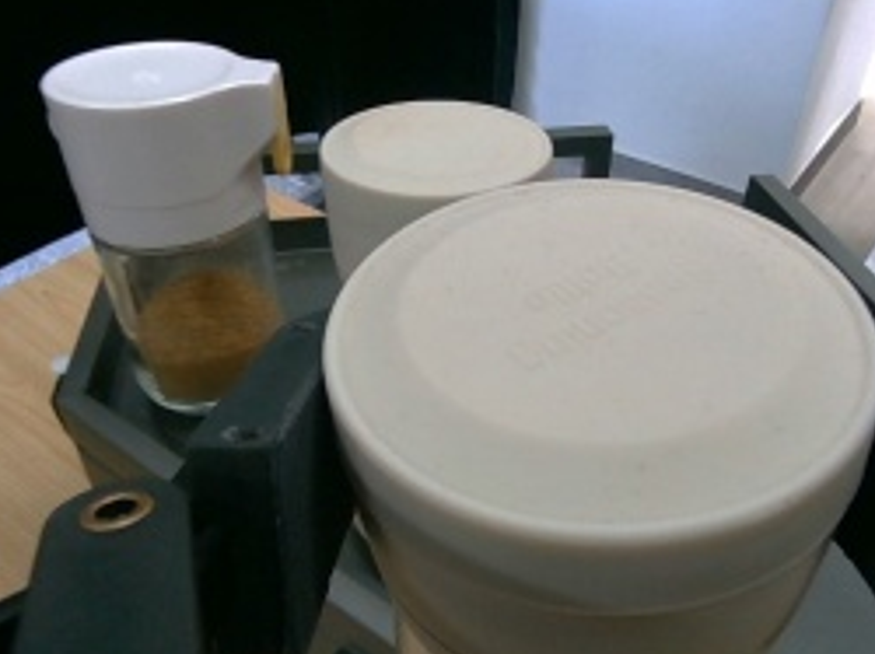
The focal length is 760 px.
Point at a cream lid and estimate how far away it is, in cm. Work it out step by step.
Location: (418, 148)
Endpoints: (323, 150), (551, 150)
Apparent size = 551 − 323 = 228 px
Actual size ≈ 5.4 cm
Depth = focal length × actual size / apparent size = 760 × 5.4 / 228 = 18.0 cm
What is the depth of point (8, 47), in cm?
113.7
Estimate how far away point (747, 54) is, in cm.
160.4
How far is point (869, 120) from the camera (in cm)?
227.9
